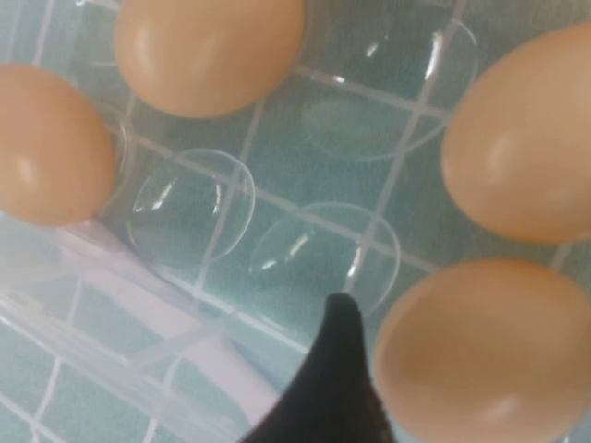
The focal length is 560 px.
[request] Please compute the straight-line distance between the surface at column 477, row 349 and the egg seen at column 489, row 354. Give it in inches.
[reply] I'd say 0.1 in.
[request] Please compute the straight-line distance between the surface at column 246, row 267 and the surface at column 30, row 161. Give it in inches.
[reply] I'd say 2.8 in.
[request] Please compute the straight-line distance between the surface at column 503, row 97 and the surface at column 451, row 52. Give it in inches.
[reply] I'd say 1.7 in.
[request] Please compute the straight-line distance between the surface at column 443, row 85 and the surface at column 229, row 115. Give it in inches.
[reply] I'd say 2.6 in.
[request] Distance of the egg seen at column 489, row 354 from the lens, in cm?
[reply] 11.2 cm.
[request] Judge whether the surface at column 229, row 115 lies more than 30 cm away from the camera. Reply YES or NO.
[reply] NO
